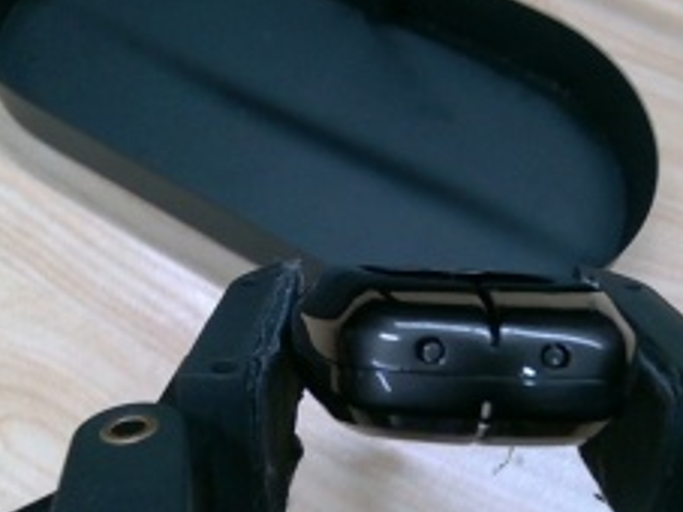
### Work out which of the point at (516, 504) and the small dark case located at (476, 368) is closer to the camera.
The small dark case located at (476, 368) is the nearer one.

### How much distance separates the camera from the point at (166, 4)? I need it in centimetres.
I'd say 32.4 cm.

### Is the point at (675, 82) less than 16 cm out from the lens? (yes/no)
no

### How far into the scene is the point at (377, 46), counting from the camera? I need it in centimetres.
I'd estimate 31.0 cm.

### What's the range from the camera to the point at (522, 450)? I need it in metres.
Somewhere near 0.210 m.

